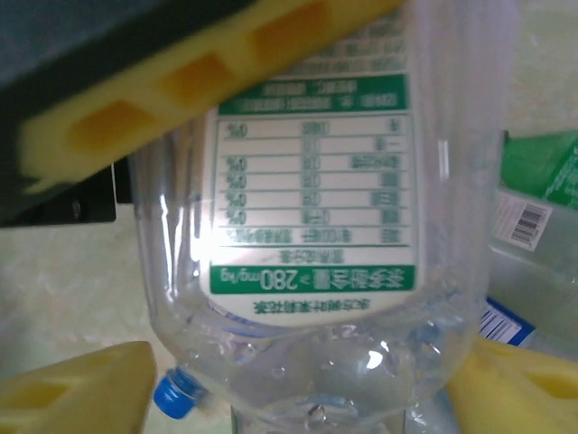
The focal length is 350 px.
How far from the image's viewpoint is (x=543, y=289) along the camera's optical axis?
203 millimetres

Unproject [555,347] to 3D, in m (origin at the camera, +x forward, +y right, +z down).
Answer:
(0.218, 0.165, 0.081)

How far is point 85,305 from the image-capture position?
34.7 cm

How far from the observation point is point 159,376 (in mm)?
284

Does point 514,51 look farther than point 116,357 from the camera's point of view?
Yes

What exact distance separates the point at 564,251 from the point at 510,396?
171 mm

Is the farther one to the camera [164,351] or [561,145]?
[164,351]

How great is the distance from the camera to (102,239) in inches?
15.38

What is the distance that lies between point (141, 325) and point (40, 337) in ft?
0.380

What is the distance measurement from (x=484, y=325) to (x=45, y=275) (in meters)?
0.426

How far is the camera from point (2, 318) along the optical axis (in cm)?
36.9

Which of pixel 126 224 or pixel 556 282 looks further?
pixel 126 224

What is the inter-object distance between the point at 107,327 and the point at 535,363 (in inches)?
13.53

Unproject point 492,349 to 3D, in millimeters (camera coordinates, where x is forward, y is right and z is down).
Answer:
(80, 46, 30)

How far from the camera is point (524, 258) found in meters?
0.200

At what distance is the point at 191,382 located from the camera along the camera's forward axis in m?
0.243

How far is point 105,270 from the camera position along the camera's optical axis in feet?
1.194
